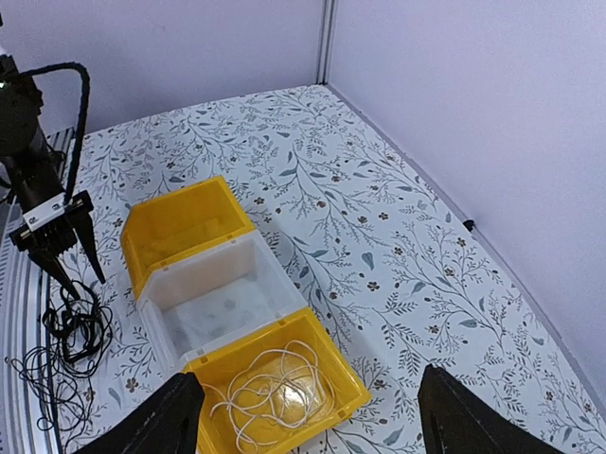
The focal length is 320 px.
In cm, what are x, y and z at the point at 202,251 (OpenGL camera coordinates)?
(-12.2, -3.1, -37.1)

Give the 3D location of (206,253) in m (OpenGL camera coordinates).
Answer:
(-0.115, -0.033, -0.370)

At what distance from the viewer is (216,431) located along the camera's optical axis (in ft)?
0.971

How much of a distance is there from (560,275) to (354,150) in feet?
1.522

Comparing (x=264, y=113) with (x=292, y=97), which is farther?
(x=292, y=97)

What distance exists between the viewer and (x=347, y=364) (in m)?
0.295

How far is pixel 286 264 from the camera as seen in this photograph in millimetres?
463

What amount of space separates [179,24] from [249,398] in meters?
0.788

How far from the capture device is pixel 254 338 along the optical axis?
307 millimetres

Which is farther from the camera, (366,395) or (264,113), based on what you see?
(264,113)

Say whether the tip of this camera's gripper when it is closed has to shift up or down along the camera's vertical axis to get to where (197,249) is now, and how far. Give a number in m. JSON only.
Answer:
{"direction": "up", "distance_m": 0.023}

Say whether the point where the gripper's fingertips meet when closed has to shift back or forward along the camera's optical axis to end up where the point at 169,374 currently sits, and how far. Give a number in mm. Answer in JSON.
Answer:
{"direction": "forward", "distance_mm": 207}

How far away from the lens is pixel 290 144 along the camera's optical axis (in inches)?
25.87

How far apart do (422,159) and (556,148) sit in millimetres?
306

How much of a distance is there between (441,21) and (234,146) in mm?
477

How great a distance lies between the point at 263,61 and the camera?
0.809 meters

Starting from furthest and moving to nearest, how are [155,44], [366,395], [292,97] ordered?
[292,97], [155,44], [366,395]

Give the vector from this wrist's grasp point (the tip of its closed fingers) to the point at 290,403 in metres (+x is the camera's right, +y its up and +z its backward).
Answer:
(-0.017, -0.151, -0.236)

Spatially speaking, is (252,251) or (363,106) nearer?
(252,251)

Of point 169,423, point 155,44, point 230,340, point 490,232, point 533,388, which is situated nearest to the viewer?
point 169,423

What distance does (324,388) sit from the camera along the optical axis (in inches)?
13.54

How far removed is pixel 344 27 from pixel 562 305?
797 mm

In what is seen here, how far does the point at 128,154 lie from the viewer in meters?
0.608

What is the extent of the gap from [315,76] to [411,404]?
0.889 metres

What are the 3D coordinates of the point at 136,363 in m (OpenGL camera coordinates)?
(-0.210, -0.174, -0.342)

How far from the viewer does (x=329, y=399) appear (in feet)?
1.101

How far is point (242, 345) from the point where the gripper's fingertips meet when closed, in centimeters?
22.6
